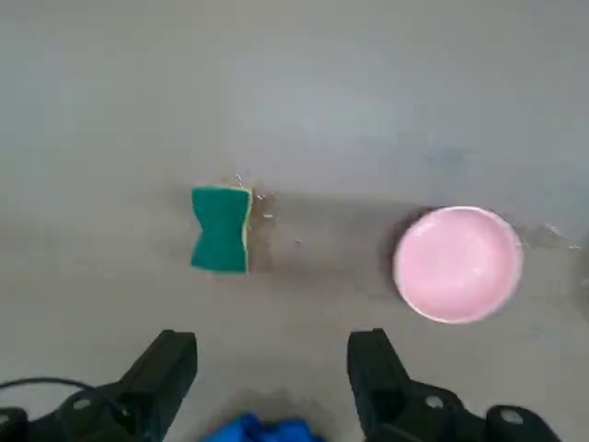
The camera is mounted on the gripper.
**Question:** What's the camera depth reading for the pink bowl? Tell me briefly.
**Answer:** Depth: 17 in.

**Question:** Is the breadth of the pink bowl smaller than 10 in? Answer yes or no.
**Answer:** yes

